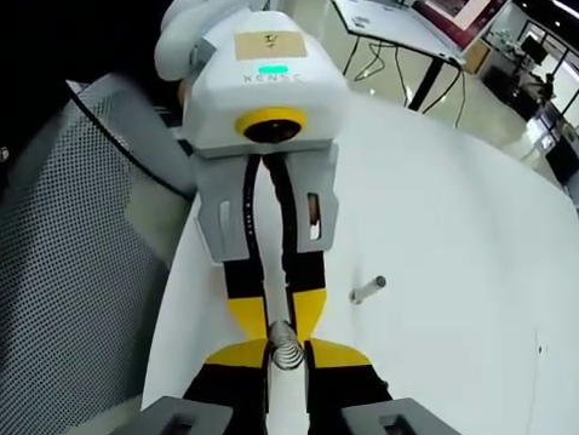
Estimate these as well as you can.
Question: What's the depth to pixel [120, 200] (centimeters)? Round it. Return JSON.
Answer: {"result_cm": 21}

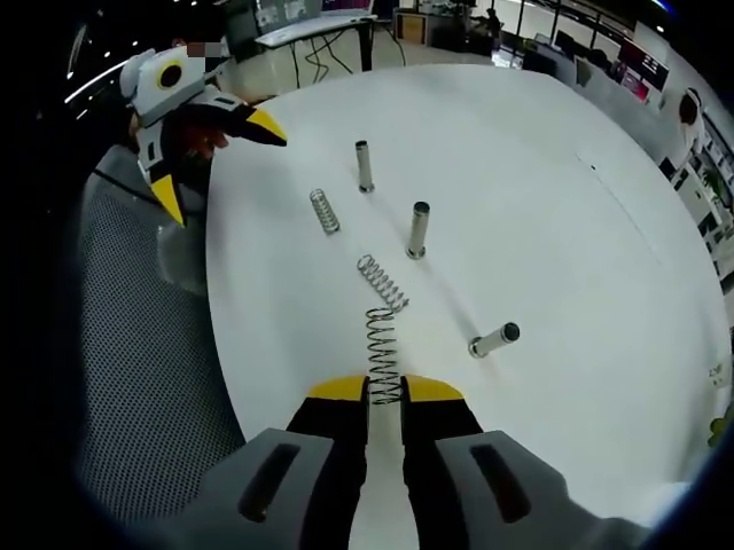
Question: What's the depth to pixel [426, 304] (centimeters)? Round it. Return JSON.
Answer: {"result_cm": 19}

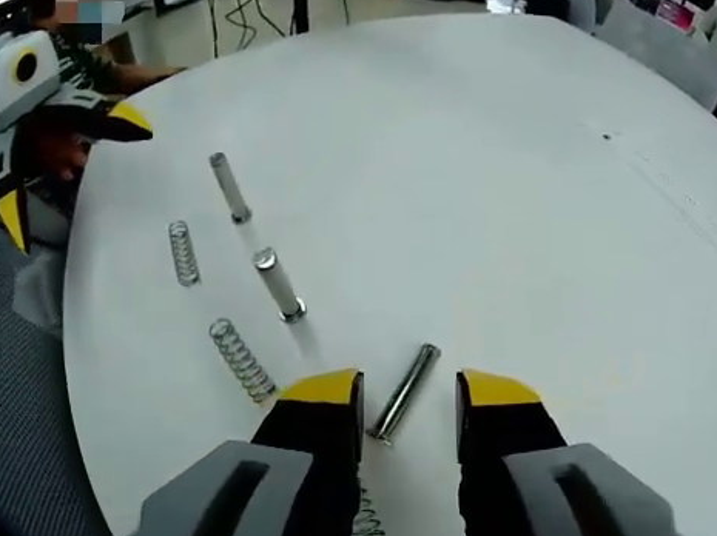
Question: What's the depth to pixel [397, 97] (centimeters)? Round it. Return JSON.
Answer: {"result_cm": 33}

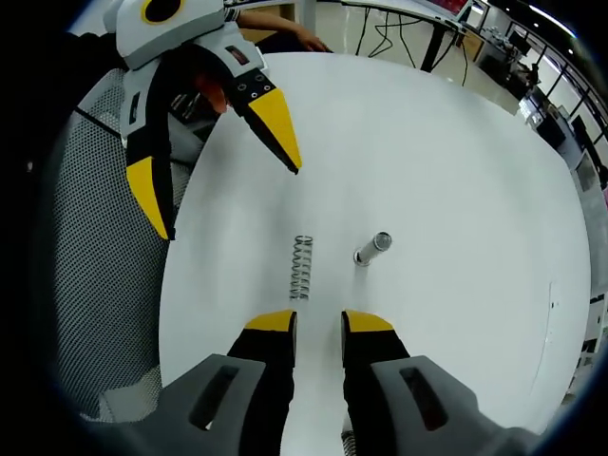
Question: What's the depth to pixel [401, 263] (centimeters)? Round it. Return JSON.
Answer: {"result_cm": 17}

